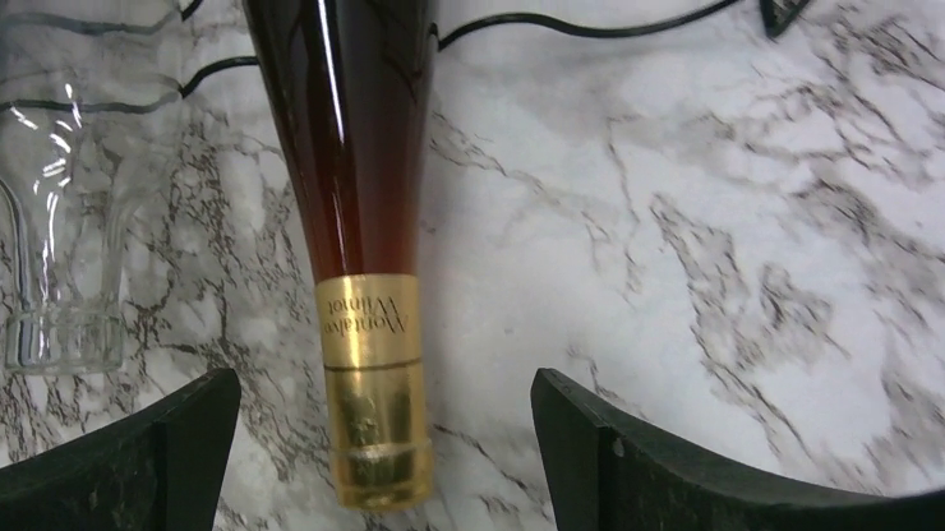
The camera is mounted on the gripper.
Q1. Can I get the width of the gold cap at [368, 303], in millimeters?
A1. I'd put it at 26 millimeters.

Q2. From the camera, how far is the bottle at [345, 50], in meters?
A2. Maybe 0.150 meters.

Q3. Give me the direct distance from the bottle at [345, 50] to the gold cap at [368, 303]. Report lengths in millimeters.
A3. approx 69 millimeters

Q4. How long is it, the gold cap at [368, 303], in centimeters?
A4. Probably 6.3 centimeters.

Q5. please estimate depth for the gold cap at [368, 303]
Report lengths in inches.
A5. 5.8 inches or so.

